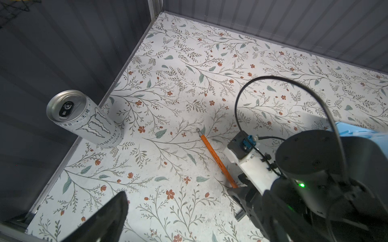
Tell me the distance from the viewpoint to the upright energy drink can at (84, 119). Approx. 8.3 inches.
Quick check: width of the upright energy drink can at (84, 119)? Approx. 2.3 inches.
